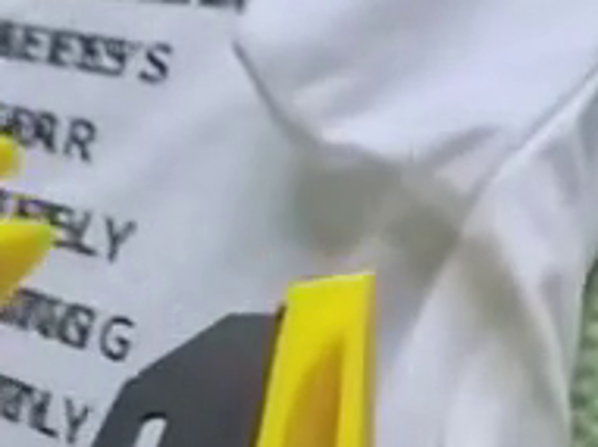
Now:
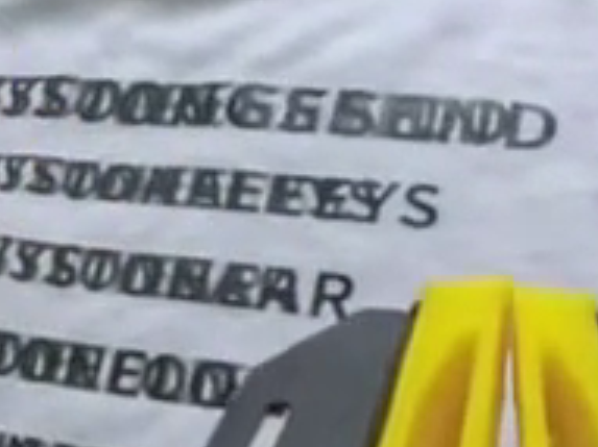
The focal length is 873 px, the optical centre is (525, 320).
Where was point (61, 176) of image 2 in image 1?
out of view
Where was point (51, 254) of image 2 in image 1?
out of view
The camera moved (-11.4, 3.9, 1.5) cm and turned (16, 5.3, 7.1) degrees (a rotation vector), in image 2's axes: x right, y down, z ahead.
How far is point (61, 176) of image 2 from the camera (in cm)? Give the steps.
Same point in image 1: out of view, so can't triangulate
Depth by eye ≈ 23.9 cm
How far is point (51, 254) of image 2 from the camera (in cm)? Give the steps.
Same point in image 1: out of view, so can't triangulate
Depth by eye ≈ 23.0 cm
